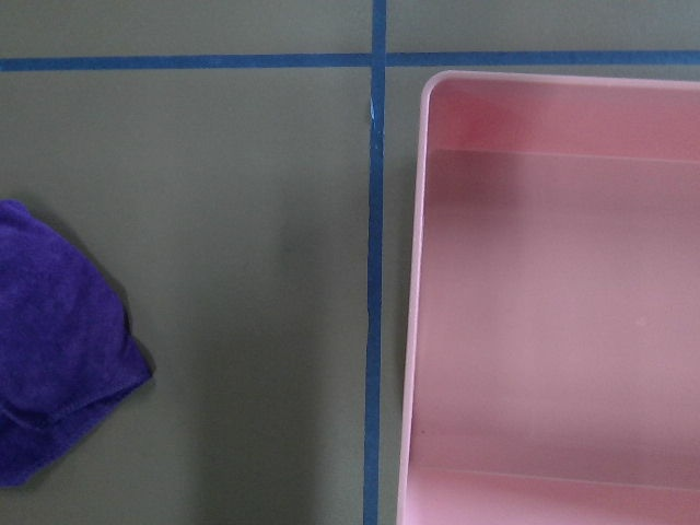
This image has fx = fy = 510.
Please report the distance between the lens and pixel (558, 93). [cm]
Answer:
26.5
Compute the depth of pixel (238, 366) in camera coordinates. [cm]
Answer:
36.2
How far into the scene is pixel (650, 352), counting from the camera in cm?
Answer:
34.0
